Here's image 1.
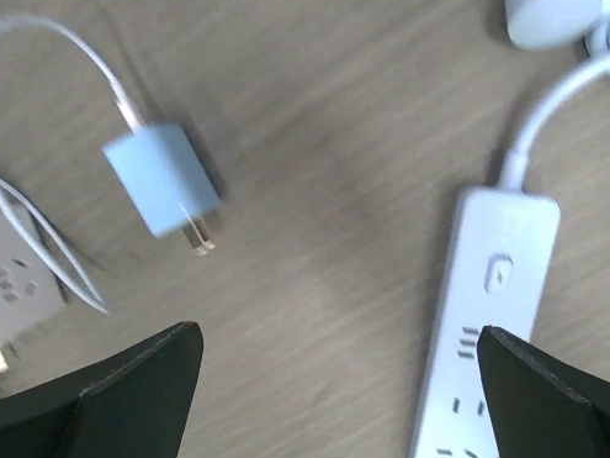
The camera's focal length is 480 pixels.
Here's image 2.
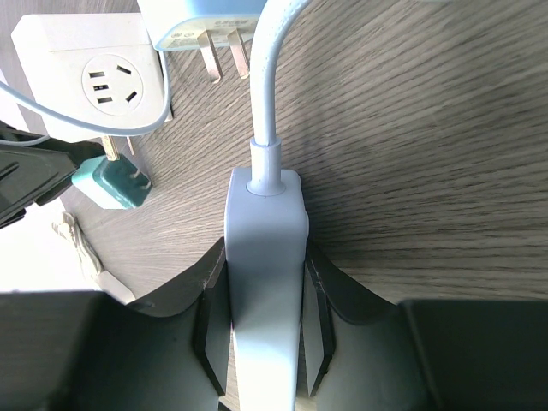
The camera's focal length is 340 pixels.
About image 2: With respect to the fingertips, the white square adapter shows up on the left side of the frame.
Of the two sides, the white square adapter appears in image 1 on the left.
